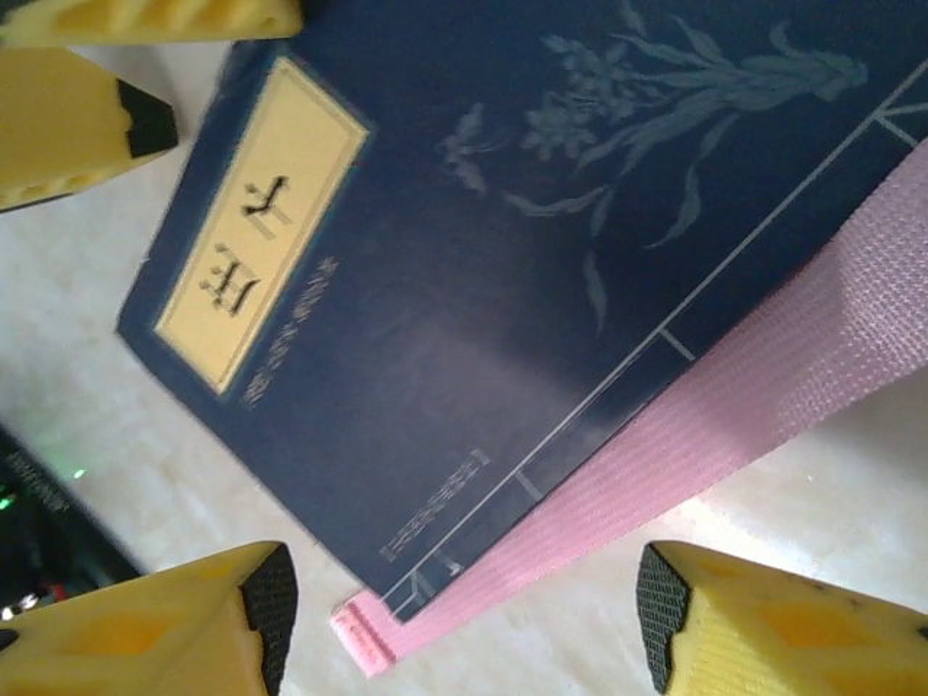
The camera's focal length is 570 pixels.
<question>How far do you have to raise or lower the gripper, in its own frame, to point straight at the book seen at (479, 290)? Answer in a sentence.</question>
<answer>It's 0.03 m up.</answer>
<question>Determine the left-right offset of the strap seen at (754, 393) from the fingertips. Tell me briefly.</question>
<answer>About 0.06 m to the right, I think.</answer>
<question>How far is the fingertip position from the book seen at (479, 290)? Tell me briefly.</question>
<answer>About 0.06 m straight-line.</answer>
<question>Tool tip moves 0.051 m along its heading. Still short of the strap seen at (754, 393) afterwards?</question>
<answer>no</answer>
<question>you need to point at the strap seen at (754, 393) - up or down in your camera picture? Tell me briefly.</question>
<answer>Direction: up.</answer>
